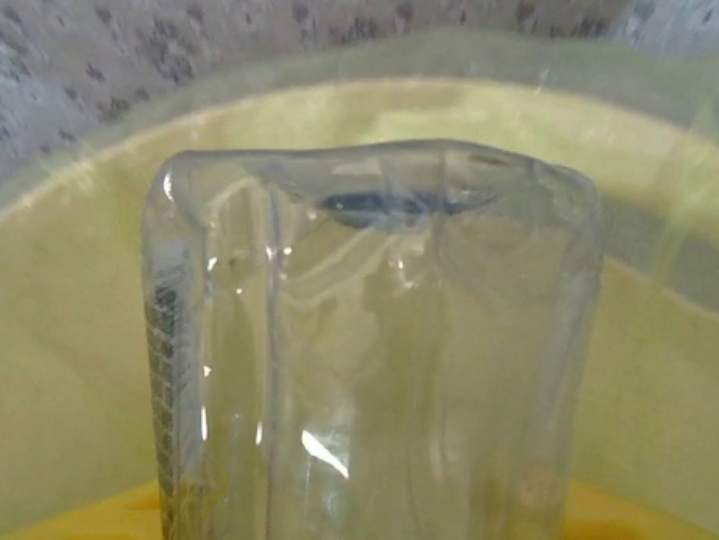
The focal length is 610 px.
<question>What's the distance to the point at <44, 128> from the camera position?</question>
<answer>~17.5 inches</answer>
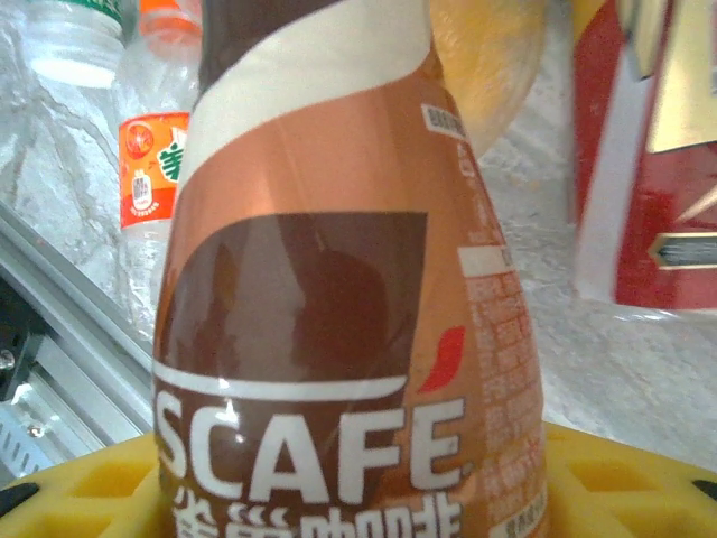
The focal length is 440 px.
<question>What's the distance to the point at <122, 343> from the camera position?</question>
<answer>~10.2 inches</answer>
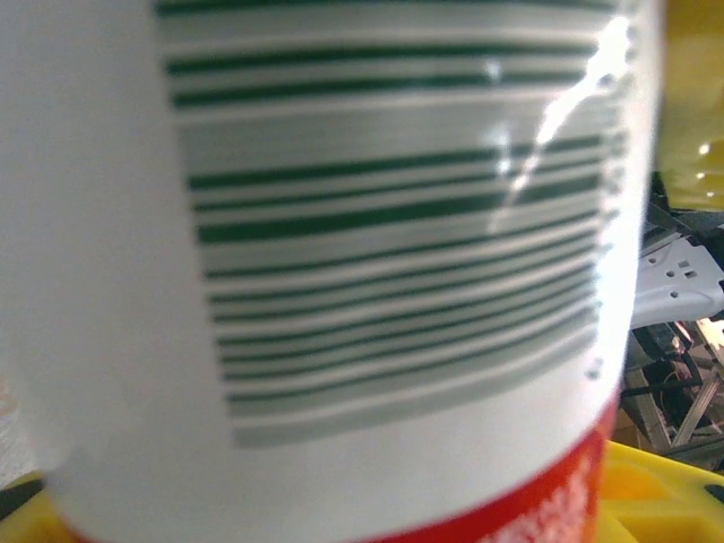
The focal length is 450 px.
<question>What's the distance to the point at <144, 88> from the camera position?</question>
<answer>~1.9 inches</answer>
